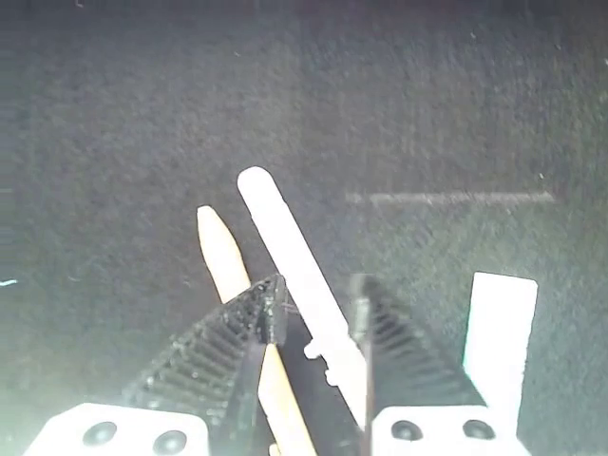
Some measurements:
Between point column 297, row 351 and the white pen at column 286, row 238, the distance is 1.6 inches.
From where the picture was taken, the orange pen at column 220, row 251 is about 5.8 inches away.
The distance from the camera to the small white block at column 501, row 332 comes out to 6.1 inches.
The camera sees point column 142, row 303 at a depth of 5.9 inches.
